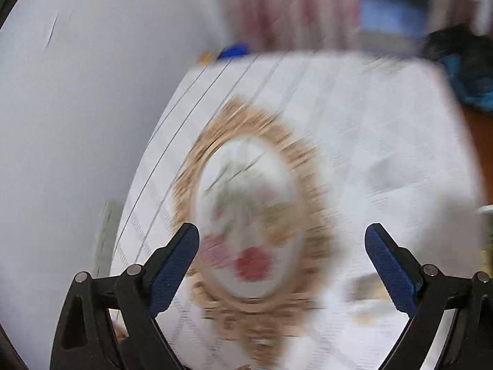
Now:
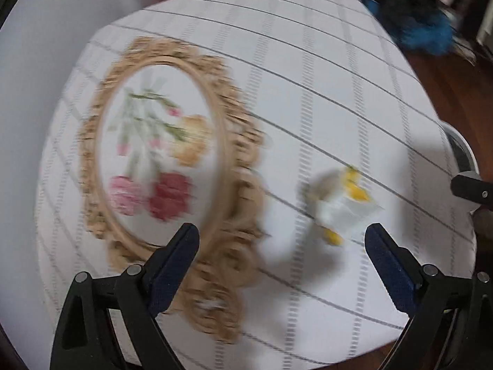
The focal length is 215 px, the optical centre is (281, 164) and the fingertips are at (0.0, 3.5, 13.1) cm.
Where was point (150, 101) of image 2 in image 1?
[243, 176]
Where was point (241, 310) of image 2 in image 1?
[282, 350]
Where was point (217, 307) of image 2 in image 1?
[267, 344]
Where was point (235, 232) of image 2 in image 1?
[296, 300]
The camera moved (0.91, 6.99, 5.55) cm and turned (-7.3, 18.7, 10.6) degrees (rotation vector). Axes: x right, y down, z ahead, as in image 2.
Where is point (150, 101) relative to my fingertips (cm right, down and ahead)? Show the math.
In image 1: (243, 176)
Lens distortion: too large to triangulate
Depth: about 19.8 cm
Right of the camera: about -14.4 cm
Down from the camera: about -6.9 cm
Offset = (right, down, depth) - fingertips = (-14.4, -6.9, 19.8) - (0.0, 3.5, 13.1) = (-14.4, -10.4, 6.7) cm
Between the fingers? no
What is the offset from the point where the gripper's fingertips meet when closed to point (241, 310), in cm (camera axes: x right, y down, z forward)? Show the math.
In image 1: (282, 350)
Lens distortion: too large to triangulate
Depth: about 13.8 cm
Right of the camera: about -3.1 cm
Down from the camera: about 11.4 cm
Offset = (right, down, depth) - fingertips = (-3.1, 11.4, 13.8) - (0.0, 3.5, 13.1) = (-3.1, 7.9, 0.7) cm
Between the fingers? no
